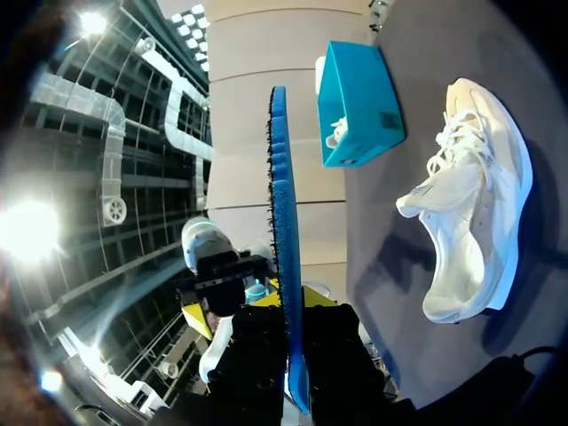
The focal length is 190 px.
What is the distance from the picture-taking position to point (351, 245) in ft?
2.866

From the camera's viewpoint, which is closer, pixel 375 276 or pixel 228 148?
pixel 375 276

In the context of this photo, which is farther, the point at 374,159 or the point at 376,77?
the point at 374,159

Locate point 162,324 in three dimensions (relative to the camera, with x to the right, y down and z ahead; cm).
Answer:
(-464.0, 368.0, 444.9)

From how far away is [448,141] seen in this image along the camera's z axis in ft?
0.437

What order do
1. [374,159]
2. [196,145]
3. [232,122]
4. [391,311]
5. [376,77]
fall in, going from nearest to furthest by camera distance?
[376,77]
[391,311]
[374,159]
[232,122]
[196,145]

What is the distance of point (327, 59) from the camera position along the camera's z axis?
391mm

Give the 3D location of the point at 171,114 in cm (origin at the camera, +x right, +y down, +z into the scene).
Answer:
(-392.0, -324.5, 422.3)

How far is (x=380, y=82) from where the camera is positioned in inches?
12.75

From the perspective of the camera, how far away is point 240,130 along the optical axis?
1.720m

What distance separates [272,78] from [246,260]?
1958 millimetres

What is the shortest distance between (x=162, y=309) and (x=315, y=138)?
6806 mm

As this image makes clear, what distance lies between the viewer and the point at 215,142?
1.753m

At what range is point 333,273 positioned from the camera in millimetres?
2041

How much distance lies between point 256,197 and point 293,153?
21.73 inches

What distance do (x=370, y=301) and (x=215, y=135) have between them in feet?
6.557

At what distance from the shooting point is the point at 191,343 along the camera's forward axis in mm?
5475

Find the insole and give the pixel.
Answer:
[284, 204]
